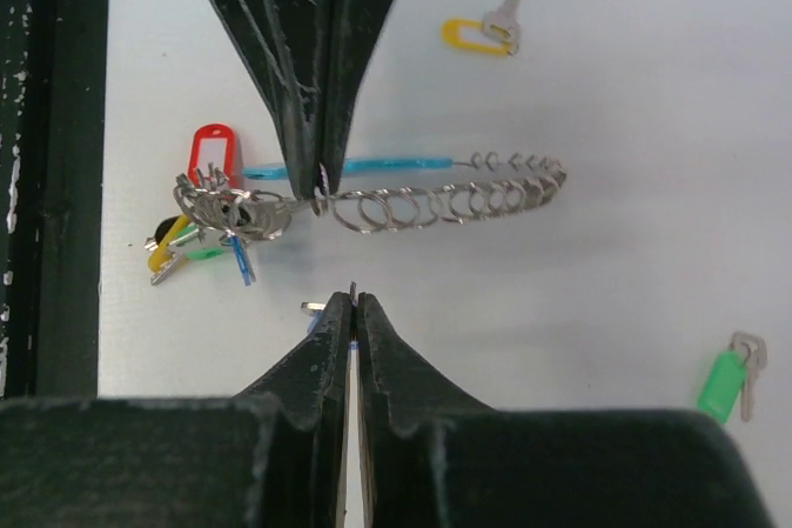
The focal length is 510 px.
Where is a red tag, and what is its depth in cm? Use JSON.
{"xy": [214, 140], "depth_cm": 28.4}
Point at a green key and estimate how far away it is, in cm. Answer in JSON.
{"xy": [719, 393], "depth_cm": 29.5}
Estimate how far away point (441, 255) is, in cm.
29.1
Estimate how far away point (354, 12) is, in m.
0.13
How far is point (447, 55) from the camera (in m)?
0.33
